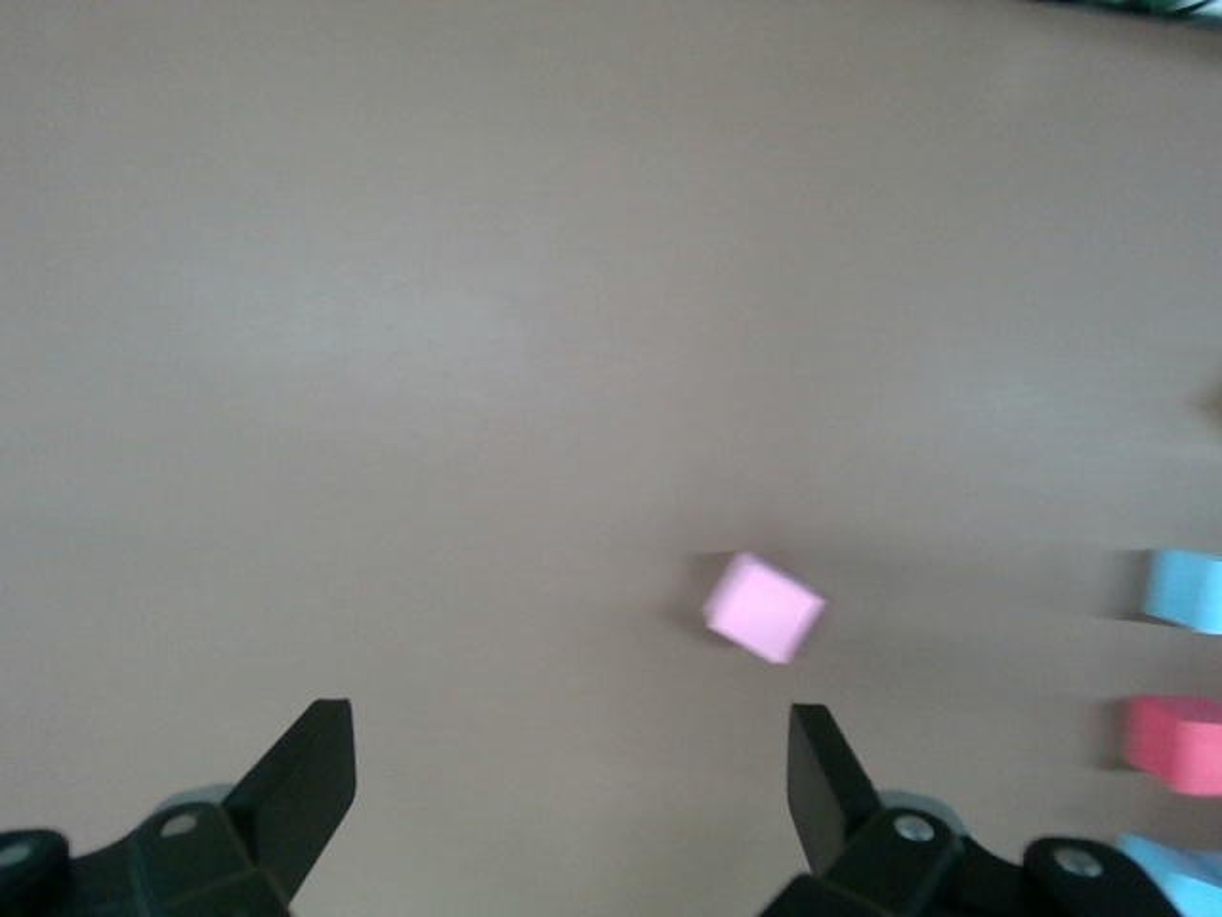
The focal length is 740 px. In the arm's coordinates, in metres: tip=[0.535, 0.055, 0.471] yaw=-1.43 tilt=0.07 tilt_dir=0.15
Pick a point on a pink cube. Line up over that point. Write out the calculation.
Pink cube: pixel (760, 610)
Spot straight below the gripper: (606, 526)
Error right in the picture: about 0.122 m
Error up in the picture: about -0.064 m
Picture right, in the arm's axes = (cos(yaw), sin(yaw)) = (cos(-1.43), sin(-1.43)) = (0.140, -0.990)
Picture up, in the arm's axes = (-sin(yaw), cos(yaw)) = (0.990, 0.140)
Move = error right * picture right + error up * picture up = 0.122 * (0.140, -0.990) + (-0.064) * (0.990, 0.140) = (-0.046, -0.130) m
Target = tip + move = (0.535, 0.055) + (-0.046, -0.130) = (0.489, -0.075) m
Length of the move = sqrt((-0.046)^2 + (-0.130)^2) = 0.138 m
Lined up to begin with (within 0.02 m)? 0.138 >= 0.02, so no
